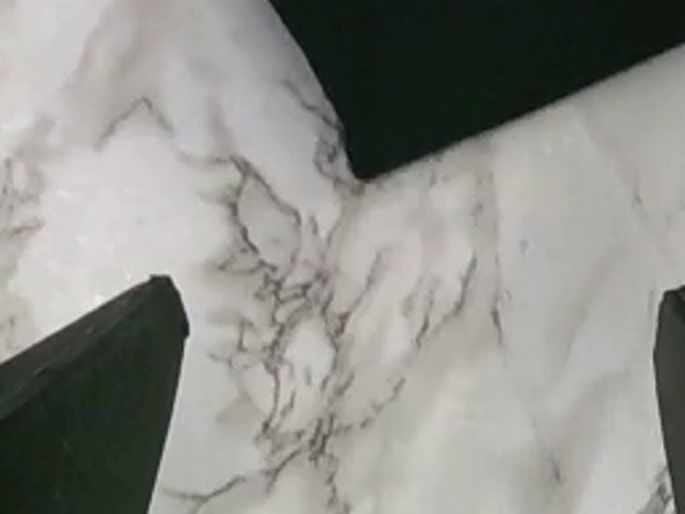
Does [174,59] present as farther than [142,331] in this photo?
Yes

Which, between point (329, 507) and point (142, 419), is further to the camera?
point (329, 507)

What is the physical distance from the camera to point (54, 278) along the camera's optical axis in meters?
0.28

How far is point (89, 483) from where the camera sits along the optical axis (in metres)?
0.12

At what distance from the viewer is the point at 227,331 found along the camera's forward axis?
0.28 meters

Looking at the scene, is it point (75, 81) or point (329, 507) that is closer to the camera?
point (75, 81)

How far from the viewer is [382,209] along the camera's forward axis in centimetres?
27.9

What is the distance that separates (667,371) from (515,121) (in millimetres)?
142

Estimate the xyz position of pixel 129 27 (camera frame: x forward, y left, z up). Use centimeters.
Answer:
(26.1, 5.2, 5.7)

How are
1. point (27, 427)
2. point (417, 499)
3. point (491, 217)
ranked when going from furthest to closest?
point (417, 499), point (491, 217), point (27, 427)

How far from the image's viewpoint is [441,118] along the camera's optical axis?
0.27 m

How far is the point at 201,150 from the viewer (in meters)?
0.27

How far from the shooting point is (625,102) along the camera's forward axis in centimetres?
27.6

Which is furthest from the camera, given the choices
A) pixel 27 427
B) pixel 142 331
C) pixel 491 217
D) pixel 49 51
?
pixel 491 217

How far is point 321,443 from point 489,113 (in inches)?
4.05

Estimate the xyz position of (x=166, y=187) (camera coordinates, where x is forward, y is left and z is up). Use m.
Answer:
(0.273, 0.044, 0.018)

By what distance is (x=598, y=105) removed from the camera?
0.904 feet

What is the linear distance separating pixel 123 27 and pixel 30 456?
0.18 metres

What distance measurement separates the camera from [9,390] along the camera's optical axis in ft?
0.35

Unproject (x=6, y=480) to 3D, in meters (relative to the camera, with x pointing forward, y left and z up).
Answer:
(0.098, 0.029, -0.020)

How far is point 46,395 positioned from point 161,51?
6.71 inches

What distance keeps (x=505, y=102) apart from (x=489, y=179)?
22 millimetres

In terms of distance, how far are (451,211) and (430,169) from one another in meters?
0.01
